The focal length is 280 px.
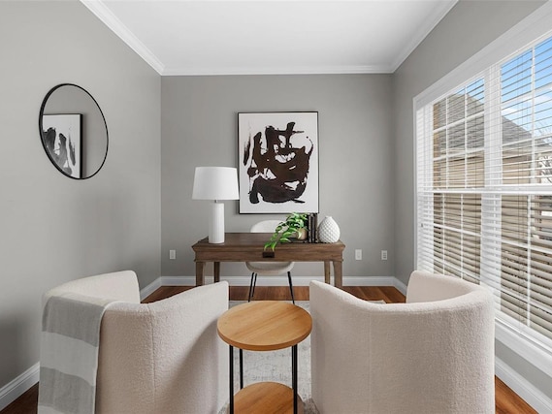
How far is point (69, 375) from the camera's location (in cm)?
106

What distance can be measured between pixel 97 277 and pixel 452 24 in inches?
114

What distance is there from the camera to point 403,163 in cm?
312

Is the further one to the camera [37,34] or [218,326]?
[37,34]

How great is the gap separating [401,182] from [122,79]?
3033 mm

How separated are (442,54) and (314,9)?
110 centimetres

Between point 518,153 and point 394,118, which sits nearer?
point 518,153

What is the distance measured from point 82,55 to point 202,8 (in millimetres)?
983

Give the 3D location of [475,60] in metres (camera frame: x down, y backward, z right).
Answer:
(-0.98, -1.88, 1.33)

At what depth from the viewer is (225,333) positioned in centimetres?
111

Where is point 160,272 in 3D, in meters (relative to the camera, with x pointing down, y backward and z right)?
(0.80, -3.45, -1.40)

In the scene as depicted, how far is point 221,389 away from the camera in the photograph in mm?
1331

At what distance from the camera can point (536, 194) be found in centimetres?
146

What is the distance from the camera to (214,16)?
2.40 m

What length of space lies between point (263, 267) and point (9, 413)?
178 cm

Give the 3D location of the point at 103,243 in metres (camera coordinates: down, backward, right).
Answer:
(0.31, -2.38, -1.45)

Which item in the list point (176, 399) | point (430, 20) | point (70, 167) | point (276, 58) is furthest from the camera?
point (276, 58)

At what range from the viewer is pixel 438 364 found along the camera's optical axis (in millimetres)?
918

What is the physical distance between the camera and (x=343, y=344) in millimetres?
1033

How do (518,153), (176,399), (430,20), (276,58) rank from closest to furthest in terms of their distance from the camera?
(176,399), (518,153), (430,20), (276,58)

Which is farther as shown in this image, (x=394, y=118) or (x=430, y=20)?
(x=394, y=118)

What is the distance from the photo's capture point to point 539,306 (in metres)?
1.44

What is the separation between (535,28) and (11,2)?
2791mm
